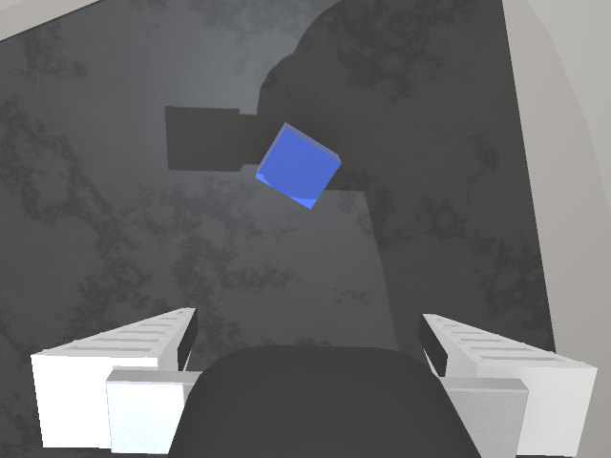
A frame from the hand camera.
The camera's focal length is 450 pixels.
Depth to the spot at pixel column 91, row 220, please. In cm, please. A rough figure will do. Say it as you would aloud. Forty-one centimetres
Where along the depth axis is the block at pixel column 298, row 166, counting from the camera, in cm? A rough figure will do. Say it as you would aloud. Thirty-seven centimetres
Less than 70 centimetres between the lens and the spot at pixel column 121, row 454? Yes
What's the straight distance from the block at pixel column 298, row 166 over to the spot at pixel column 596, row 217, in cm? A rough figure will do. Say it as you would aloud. One hundred eight centimetres
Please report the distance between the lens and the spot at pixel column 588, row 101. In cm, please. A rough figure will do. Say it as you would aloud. One hundred four centimetres
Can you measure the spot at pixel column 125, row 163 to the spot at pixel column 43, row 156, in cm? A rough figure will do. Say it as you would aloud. Seven centimetres
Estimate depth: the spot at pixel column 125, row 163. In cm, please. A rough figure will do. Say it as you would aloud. Thirty-nine centimetres
